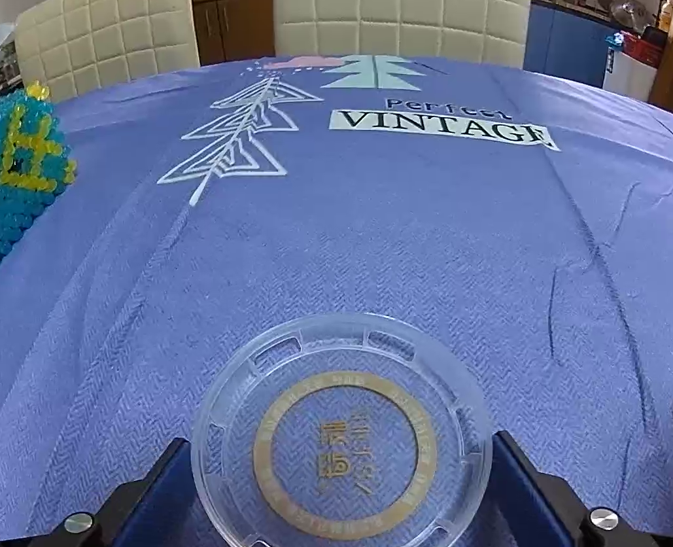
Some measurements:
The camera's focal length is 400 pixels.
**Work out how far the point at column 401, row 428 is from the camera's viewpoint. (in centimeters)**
11.6

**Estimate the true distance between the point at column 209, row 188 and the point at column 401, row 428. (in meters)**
0.171

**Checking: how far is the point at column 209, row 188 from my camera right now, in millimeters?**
221

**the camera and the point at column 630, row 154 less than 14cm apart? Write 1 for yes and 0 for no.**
0

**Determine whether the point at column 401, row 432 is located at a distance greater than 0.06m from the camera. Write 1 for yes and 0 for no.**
1

